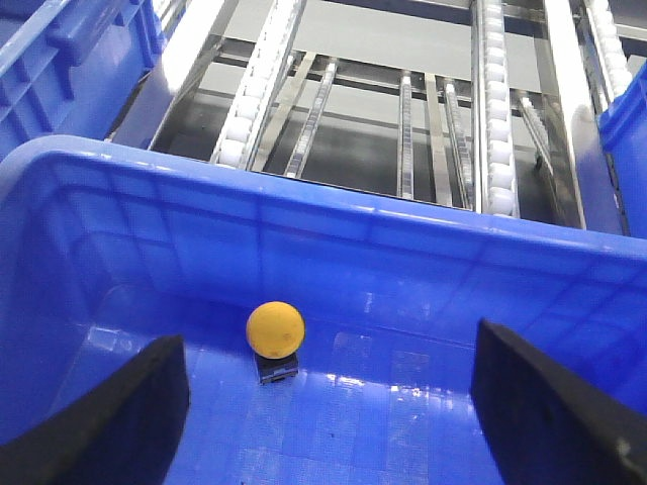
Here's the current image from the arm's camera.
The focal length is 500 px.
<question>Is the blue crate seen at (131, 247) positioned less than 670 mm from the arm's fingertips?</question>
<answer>Yes</answer>
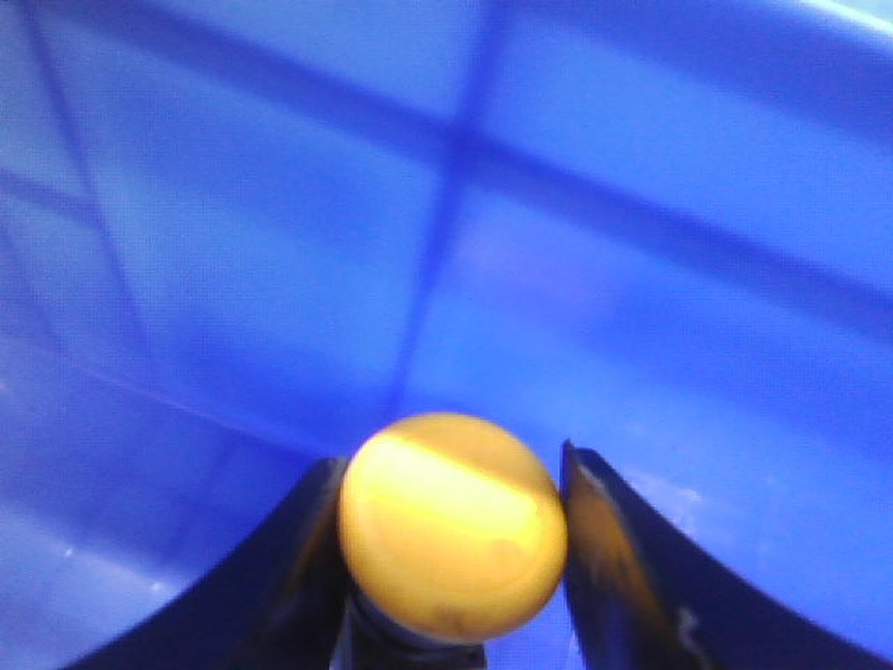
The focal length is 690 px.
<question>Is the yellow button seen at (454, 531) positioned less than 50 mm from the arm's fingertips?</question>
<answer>Yes</answer>
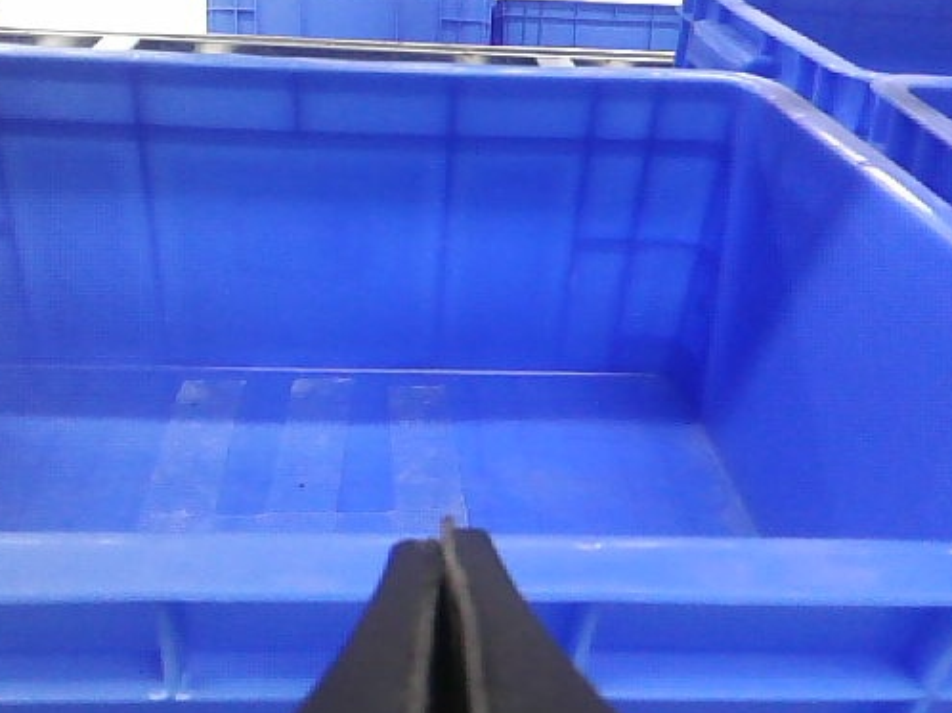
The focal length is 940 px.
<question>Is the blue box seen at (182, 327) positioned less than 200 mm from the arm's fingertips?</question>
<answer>No</answer>
